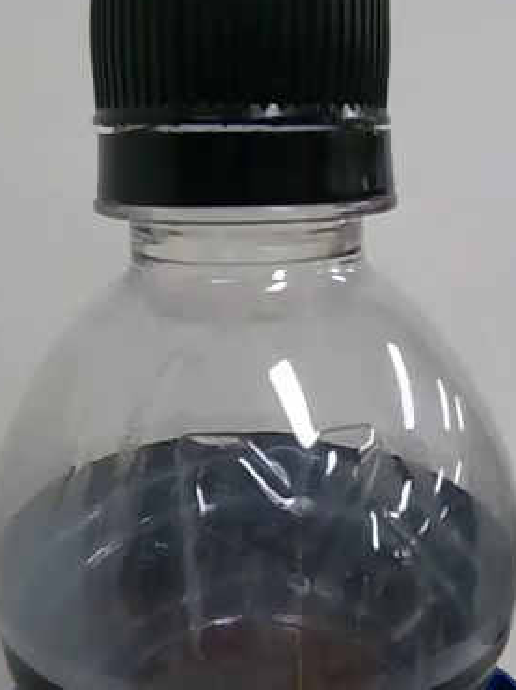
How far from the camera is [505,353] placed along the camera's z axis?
31.1 cm

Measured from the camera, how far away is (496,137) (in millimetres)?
287

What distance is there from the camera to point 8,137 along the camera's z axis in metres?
0.173

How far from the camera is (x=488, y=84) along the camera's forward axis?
0.279 m

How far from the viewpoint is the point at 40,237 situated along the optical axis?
0.591ft

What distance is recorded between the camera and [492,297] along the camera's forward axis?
0.300 m

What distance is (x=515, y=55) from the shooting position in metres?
0.286

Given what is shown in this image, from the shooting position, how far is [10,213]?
175 millimetres

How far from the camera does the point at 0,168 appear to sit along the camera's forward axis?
173 millimetres
